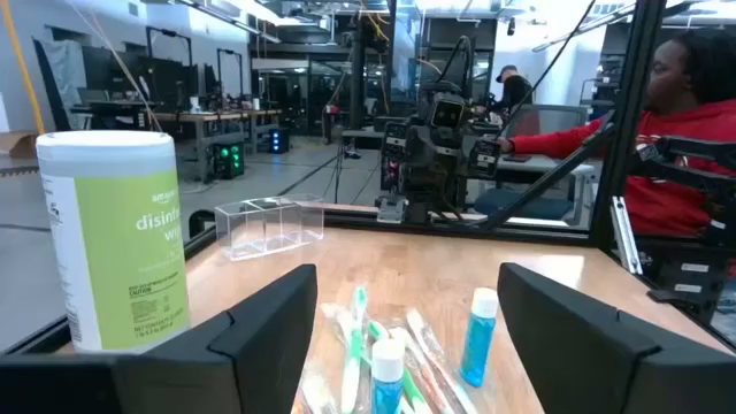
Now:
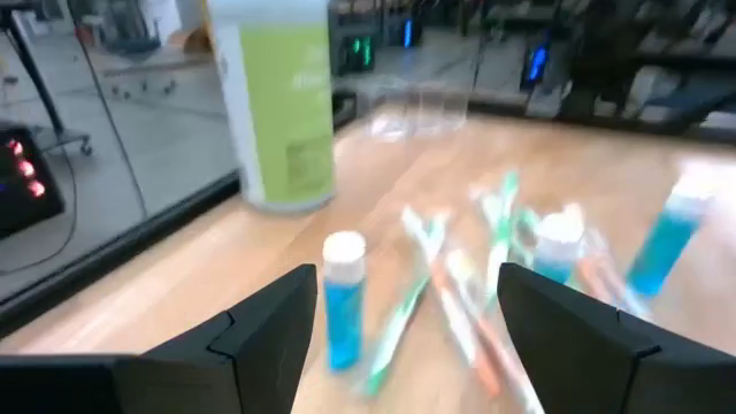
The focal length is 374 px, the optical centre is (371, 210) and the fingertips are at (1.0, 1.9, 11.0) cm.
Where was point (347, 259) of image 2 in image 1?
out of view
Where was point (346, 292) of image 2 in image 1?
out of view
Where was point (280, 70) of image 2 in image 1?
[121, 216]
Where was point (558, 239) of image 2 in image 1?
[389, 358]
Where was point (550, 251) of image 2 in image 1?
[381, 372]
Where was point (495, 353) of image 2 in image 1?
out of view
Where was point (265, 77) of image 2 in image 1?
[104, 224]
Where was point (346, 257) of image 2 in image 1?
out of view
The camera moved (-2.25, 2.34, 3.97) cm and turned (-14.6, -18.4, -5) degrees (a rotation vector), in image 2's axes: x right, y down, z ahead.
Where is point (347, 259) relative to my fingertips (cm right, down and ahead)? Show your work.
Same point in image 1: out of view, so can't triangulate
Depth ≈ 19.6 cm
Right of the camera = (x − centre x) × depth / focal length = (347 − 371) × 19.6 / 374 = -1.3 cm
Down from the camera = (y − centre y) × depth / focal length = (259 − 210) × 19.6 / 374 = 2.6 cm
Offset = (right, down, depth) − fingertips = (-1.3, 2.6, 19.6) − (1.0, 1.9, 11.0) = (-2.3, 0.7, 8.6) cm
Between the fingers? no
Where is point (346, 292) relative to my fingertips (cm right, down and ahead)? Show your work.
Same point in image 1: out of view, so can't triangulate
Depth ≈ 20.5 cm
Right of the camera = (x − centre x) × depth / focal length = (346 − 371) × 20.5 / 374 = -1.4 cm
Down from the camera = (y − centre y) × depth / focal length = (292 − 210) × 20.5 / 374 = 4.5 cm
Offset = (right, down, depth) − fingertips = (-1.4, 4.5, 20.5) − (1.0, 1.9, 11.0) = (-2.4, 2.6, 9.5) cm
Between the fingers? no
